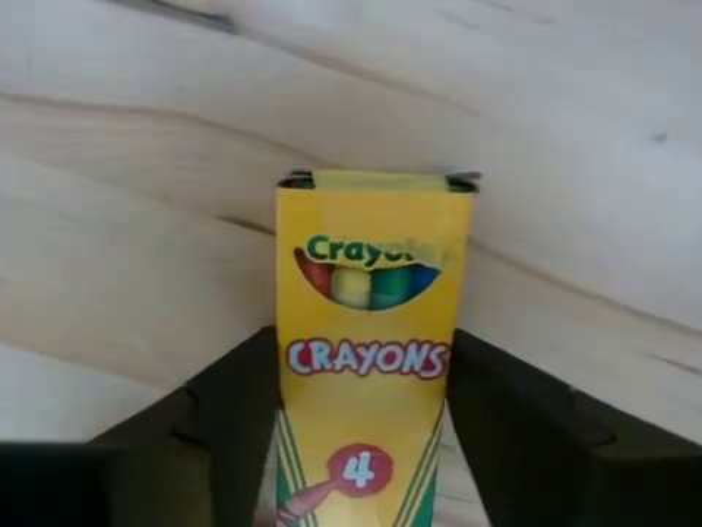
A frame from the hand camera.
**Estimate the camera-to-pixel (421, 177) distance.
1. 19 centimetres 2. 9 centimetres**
2.

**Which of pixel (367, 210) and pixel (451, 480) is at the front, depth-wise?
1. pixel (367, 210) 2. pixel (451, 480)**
1.

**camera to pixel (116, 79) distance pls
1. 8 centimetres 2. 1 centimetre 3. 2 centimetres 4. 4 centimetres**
1.

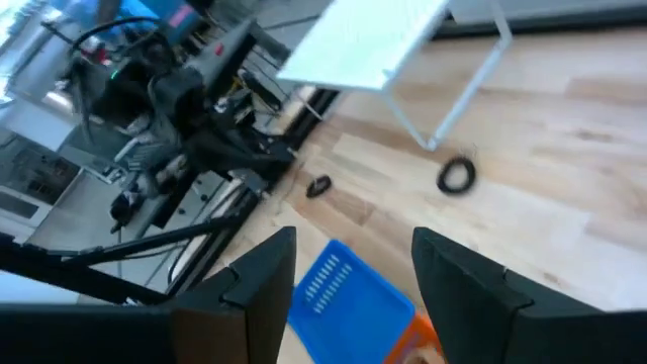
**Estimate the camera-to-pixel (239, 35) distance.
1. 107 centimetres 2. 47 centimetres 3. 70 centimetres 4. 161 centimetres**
1.

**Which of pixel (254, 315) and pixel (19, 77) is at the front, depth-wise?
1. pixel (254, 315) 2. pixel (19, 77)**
1.

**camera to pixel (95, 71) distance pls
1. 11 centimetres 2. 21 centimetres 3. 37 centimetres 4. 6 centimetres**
3.

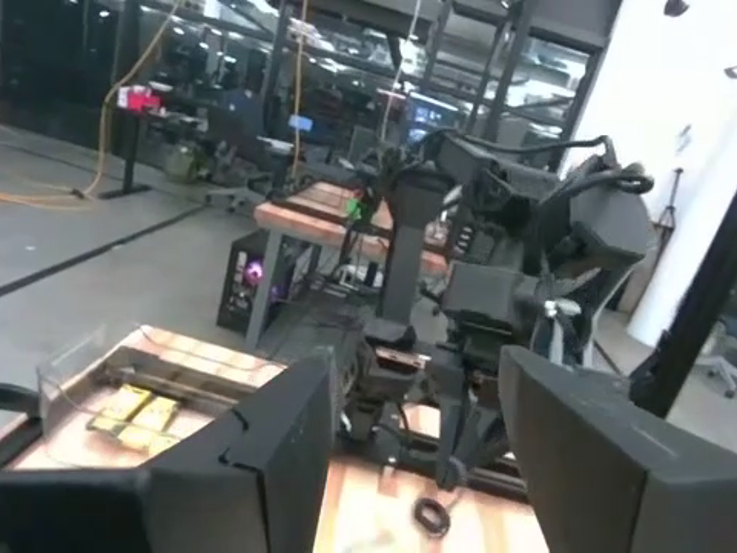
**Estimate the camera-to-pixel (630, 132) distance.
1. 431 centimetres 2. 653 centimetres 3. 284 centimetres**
1.

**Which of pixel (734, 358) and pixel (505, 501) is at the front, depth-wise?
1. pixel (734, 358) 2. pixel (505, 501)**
2.

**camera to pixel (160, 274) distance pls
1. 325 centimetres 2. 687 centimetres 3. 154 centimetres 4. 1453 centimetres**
1.

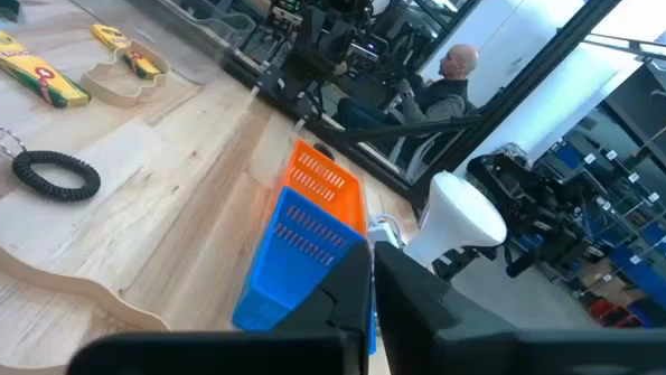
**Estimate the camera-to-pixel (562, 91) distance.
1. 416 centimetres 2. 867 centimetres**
1.

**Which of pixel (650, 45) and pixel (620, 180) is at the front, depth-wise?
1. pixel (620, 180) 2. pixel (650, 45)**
2.

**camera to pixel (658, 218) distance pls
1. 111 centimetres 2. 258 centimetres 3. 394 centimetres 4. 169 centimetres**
3.

